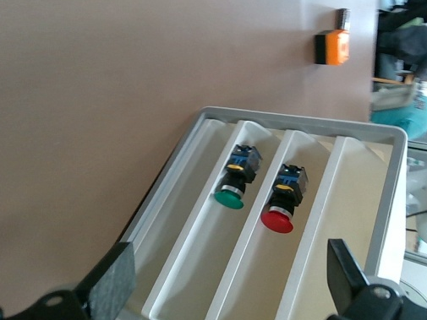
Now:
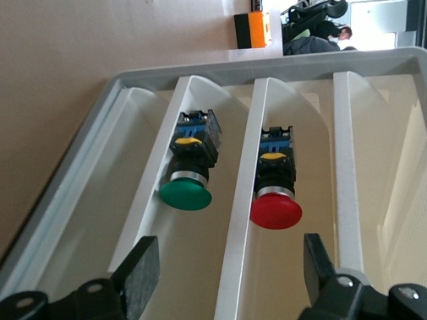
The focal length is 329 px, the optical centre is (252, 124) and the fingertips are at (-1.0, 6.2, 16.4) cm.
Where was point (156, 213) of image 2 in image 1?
[210, 206]
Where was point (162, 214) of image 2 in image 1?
[214, 207]
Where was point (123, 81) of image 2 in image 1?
[206, 114]
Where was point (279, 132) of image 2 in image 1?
[294, 170]
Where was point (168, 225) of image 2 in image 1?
[217, 213]
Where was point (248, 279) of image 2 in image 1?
[253, 258]
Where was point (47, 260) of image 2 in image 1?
[150, 226]
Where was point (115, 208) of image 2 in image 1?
[191, 196]
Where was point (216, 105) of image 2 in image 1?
[261, 139]
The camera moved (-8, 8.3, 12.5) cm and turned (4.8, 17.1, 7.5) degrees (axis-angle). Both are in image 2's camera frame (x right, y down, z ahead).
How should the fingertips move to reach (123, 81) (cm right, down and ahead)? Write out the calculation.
Match in image 1: (206, 114)
Lens distortion: small
Without the rotation = (206, 114) rotated by (-4.8, -17.1, -7.5) degrees = (99, 156)
Shift in y = 156 - 81 = 75 px
Pixels from centre = 156 - 124 = 32 px
Depth = (focal length * move down - pixels from centre * move ahead) / shift = (329 * 8.3 - 32 * 12.5) / 75 = (2730.7 - 400) / 75 = 2330.7 / 75 = 31.1 cm
Right of the camera: about -12.4 cm
Down from the camera: about -4.1 cm
From the fingertips = (right, down, depth) - fingertips = (-12.4, -4.1, 31.1) - (-1.0, 6.2, 16.4) = (-11.4, -10.3, 14.7) cm
If I closed now, would that point be between the fingertips? no
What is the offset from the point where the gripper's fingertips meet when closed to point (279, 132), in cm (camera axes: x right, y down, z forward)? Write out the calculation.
Match in image 1: (294, 170)
Lens distortion: small
Without the rotation = (294, 170) rotated by (-4.8, -17.1, -7.5) degrees = (203, 199)
Shift in x = 203 - 279 = -76 px
Pixels from centre = 203 - 252 = -49 px
Depth = (focal length * move right - pixels from centre * move ahead) / shift = (329 * (-8) - (-49) * 12.5) / (-76) = (-2632 - (-612.5)) / (-76) = -2019.5 / (-76) = 26.6 cm
Right of the camera = (x - centre x) * depth / focal length = (279 - 252) * 26.6 / 329 = 2.2 cm
Down from the camera = (y - centre y) * depth / focal length = (132 - 124) * 26.6 / 329 = 0.6 cm
From the fingertips = (right, down, depth) - fingertips = (2.2, 0.6, 26.6) - (-1.0, 6.2, 16.4) = (3.2, -5.6, 10.2) cm
If I closed now, would that point be between the fingertips? no
